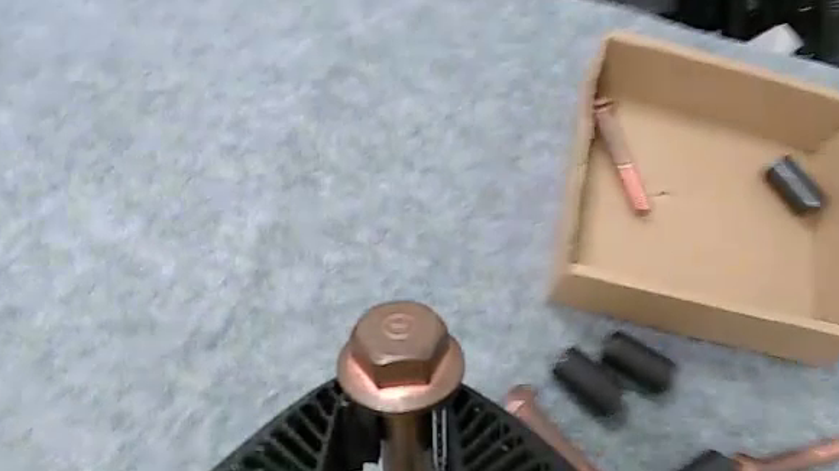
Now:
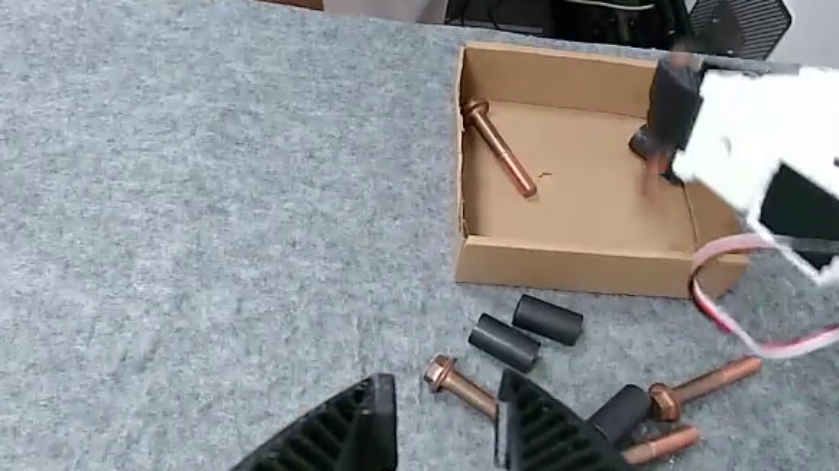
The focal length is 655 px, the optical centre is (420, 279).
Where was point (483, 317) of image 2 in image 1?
[571, 351]
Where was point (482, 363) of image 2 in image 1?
[560, 398]
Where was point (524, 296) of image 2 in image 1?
[617, 333]
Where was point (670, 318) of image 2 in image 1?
[771, 380]
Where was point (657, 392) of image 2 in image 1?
[740, 462]
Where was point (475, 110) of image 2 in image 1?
[602, 109]
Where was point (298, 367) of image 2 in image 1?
hidden
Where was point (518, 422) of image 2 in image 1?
on the gripper
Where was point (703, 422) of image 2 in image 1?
out of view
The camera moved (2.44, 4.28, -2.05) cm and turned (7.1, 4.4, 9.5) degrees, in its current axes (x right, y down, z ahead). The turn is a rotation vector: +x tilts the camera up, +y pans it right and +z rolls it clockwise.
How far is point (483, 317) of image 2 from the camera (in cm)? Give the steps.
Match in image 1: (571, 351)
Lens distortion: small
With the camera's turn undone = (571, 351) rotated by (-7.1, -4.4, -9.5) degrees = (538, 410)
Shift in y = 410 - 317 = 93 px
Pixels from centre = 410 - 279 = 131 px
Depth = (focal length * move down - pixels from centre * move ahead) / shift = (655 * 4.28 - 131 * (-2.05)) / 93 = (2803.4 - (-268.55)) / 93 = 3071.95 / 93 = 33.0 cm
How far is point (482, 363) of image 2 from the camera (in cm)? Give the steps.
Match in image 1: (560, 398)
Lens distortion: small
With the camera's turn undone = (560, 398) rotated by (-7.1, -4.4, -9.5) degrees = (536, 460)
Shift in y = 460 - 363 = 97 px
Pixels from centre = 460 - 279 = 181 px
Depth = (focal length * move down - pixels from centre * move ahead) / shift = (655 * 4.28 - 181 * (-2.05)) / 97 = (2803.4 - (-371.05)) / 97 = 3174.45 / 97 = 32.7 cm
